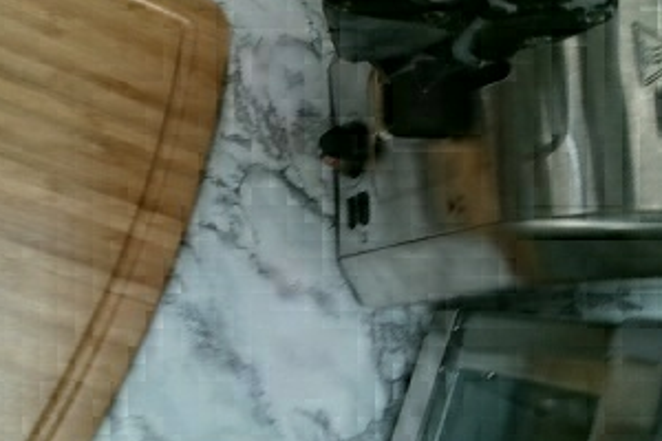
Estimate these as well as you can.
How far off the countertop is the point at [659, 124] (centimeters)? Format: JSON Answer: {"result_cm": 19.0}
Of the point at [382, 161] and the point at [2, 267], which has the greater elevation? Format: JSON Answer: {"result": "point at [382, 161]"}
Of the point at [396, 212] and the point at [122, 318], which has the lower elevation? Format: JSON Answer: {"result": "point at [122, 318]"}
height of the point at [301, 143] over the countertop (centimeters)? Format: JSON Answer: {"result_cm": 0.0}
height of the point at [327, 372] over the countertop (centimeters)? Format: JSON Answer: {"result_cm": 0.0}
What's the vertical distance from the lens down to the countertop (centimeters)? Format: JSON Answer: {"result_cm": 36.9}
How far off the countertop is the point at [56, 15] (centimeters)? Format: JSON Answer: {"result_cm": 1.9}
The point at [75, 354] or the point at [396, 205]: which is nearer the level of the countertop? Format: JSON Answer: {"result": "point at [75, 354]"}
